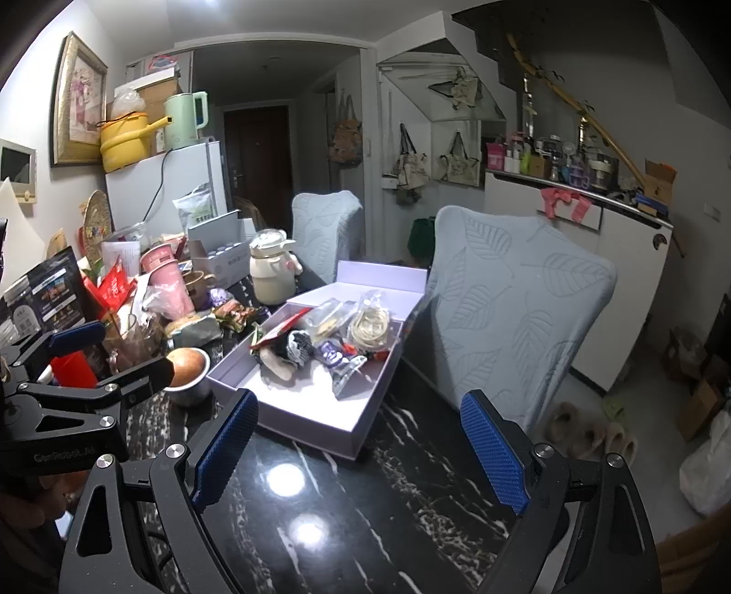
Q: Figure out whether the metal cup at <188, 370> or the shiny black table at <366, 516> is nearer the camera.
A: The shiny black table.
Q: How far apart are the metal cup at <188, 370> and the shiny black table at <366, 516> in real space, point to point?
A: 0.300 meters.
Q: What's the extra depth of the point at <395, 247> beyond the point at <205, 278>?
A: 1.711 meters.
